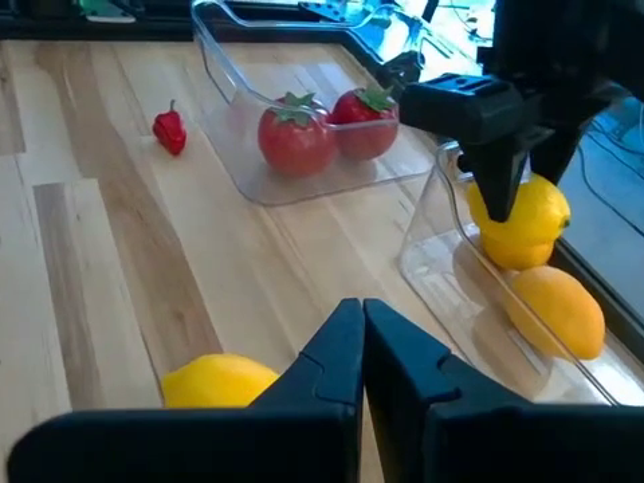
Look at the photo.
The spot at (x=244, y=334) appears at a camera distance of 294 mm.
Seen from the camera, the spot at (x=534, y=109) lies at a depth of 234 mm.
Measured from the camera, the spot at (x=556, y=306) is 313 mm away.
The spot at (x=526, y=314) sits 322 mm from the camera.
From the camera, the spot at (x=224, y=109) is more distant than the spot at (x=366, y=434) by 187 mm.
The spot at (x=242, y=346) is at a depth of 288 mm.
